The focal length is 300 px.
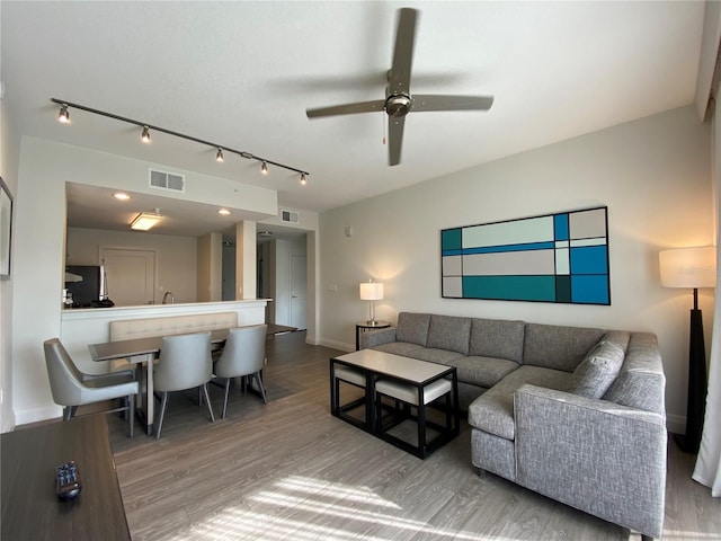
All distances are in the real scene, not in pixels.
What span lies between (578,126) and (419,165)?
1571mm

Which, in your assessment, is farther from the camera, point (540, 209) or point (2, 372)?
point (540, 209)

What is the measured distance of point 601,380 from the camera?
5.81ft

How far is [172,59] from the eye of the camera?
1.89 metres

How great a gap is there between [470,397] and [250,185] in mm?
3790

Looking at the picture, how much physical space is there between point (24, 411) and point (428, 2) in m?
4.53

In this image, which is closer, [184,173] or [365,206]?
[184,173]

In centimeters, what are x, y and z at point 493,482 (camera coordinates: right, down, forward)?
(87, 139, 199)

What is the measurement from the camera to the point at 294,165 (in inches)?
142

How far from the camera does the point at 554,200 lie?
3170 mm

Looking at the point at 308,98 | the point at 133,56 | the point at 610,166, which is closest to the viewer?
the point at 133,56

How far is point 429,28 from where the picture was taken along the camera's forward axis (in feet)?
5.57

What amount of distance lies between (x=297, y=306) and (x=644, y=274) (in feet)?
21.9

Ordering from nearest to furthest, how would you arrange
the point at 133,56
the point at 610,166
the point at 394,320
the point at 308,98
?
the point at 133,56 → the point at 308,98 → the point at 610,166 → the point at 394,320

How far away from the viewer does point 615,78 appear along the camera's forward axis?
84.8 inches

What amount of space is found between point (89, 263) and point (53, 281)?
368cm

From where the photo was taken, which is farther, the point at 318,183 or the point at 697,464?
the point at 318,183

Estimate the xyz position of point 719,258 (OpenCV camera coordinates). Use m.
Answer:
(2.20, -0.07, 1.87)

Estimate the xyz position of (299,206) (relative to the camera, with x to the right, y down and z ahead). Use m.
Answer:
(-1.12, -1.16, 5.54)

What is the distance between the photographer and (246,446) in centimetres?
245

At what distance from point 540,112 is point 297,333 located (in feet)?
21.3

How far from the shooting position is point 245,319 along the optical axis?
179 inches

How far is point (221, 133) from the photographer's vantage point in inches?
111
